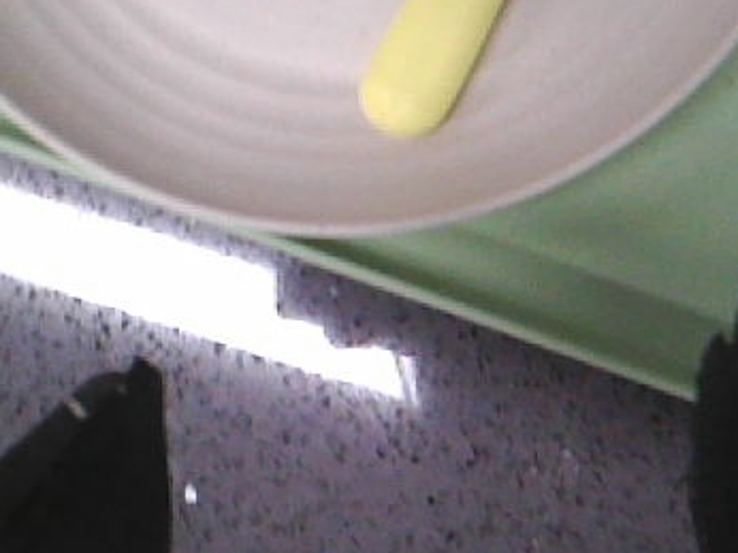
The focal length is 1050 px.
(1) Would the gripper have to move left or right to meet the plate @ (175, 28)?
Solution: Left, as far as I can tell.
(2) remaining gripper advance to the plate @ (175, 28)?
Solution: About 15.5 centimetres, forward only.
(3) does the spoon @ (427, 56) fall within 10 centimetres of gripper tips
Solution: nope
